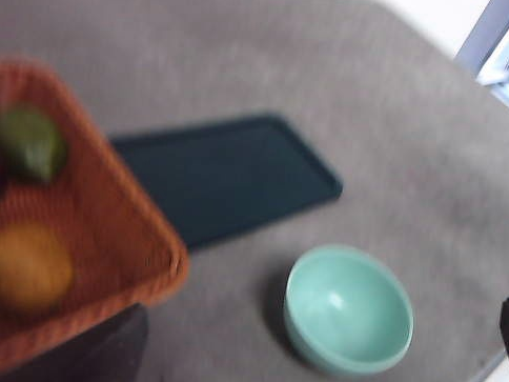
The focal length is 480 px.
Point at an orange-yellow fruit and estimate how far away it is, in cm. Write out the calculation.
Location: (27, 264)
Edge pixels: (18, 224), (36, 315)
Size in the image = √((36 − 18)² + (315 − 224)²) = 93 px
True size ≈ 6.7 cm
Distance = focal length × true size ÷ size in the image = 480 × 6.7 ÷ 93 = 34.6 cm
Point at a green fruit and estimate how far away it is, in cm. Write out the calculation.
Location: (32, 146)
Edge pixels: (9, 108), (51, 179)
Size in the image = √((51 − 9)² + (179 − 108)²) = 82 px
True size ≈ 7.1 cm
Distance = focal length × true size ÷ size in the image = 480 × 7.1 ÷ 82 = 41.6 cm
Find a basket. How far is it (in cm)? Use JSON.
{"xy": [127, 254], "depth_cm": 39.6}
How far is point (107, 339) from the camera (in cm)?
10.3
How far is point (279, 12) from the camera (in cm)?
90.2
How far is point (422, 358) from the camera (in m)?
0.481
